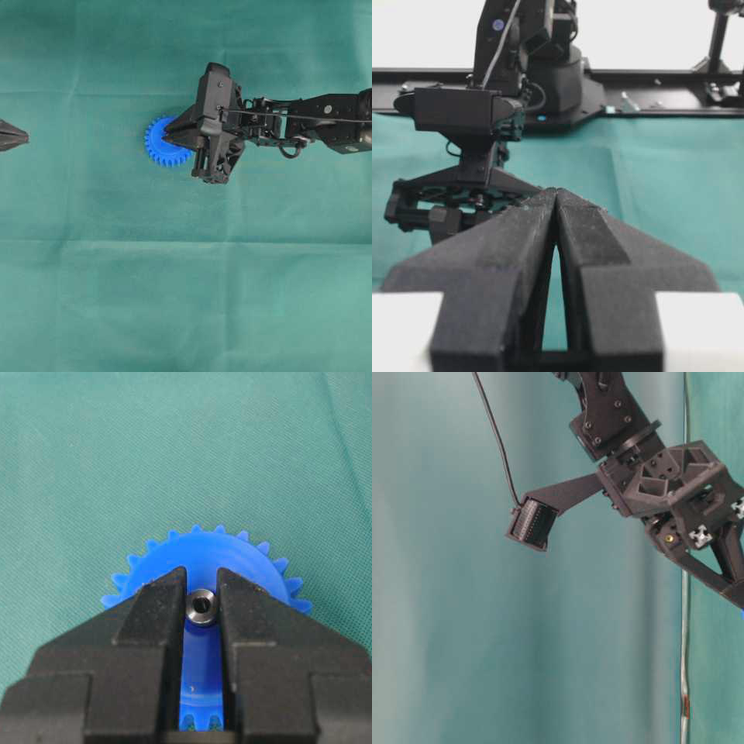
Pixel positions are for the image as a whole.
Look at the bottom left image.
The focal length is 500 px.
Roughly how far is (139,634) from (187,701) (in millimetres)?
67

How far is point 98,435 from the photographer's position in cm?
25.6

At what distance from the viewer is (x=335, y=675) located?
8.4 centimetres

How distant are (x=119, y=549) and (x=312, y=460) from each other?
0.102 meters

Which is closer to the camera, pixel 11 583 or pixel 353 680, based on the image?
pixel 353 680

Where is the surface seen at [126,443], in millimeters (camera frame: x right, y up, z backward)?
(-29, 57, -253)

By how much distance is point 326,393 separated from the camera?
0.260 metres

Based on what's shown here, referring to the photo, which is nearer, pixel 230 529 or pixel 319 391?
pixel 230 529

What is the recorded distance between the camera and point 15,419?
0.860ft

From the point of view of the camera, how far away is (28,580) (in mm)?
225

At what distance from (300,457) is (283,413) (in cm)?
2.7

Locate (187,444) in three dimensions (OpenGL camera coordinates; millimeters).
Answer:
(1, 56, -251)

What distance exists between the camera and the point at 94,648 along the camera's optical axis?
0.308 feet

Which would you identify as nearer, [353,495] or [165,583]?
[165,583]

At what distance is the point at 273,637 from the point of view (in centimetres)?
10.0

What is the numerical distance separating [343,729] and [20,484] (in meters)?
0.207

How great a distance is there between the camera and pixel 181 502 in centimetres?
23.8

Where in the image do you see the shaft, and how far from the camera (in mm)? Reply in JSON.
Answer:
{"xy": [201, 605], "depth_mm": 156}
